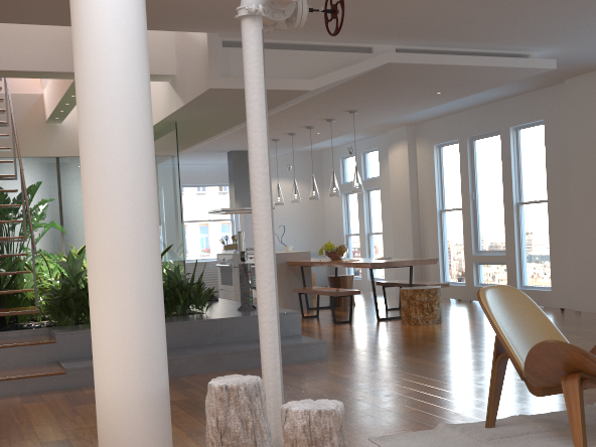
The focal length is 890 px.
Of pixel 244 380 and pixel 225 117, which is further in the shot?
pixel 225 117

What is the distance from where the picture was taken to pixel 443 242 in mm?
13472

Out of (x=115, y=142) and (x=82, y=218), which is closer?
(x=115, y=142)

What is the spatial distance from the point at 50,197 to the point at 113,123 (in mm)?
8582

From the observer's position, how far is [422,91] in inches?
376

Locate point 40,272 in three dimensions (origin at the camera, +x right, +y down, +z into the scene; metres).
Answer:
(-2.62, 0.51, 9.37)

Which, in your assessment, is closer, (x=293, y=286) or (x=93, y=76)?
(x=93, y=76)

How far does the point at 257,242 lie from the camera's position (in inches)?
173

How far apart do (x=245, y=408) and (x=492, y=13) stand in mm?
4340

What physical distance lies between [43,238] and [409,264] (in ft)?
16.4

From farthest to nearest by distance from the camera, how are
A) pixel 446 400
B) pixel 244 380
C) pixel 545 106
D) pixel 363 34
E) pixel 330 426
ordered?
pixel 545 106, pixel 363 34, pixel 446 400, pixel 244 380, pixel 330 426

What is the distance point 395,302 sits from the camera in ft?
43.0

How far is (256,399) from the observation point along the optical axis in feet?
12.8

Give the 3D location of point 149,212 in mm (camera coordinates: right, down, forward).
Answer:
(-657, -45, 4052)

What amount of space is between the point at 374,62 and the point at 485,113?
15.4ft

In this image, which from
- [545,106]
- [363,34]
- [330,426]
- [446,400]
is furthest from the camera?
[545,106]

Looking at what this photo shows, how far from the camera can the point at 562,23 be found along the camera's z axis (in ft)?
24.3

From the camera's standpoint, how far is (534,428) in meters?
4.39

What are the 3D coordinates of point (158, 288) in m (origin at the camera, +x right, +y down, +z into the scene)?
(-0.62, 0.29, 4.07)

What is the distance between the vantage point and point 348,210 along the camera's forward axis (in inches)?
666

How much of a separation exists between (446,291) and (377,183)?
9.40 feet

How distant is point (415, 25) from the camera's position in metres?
7.31

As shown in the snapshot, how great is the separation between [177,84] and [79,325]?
2345 millimetres
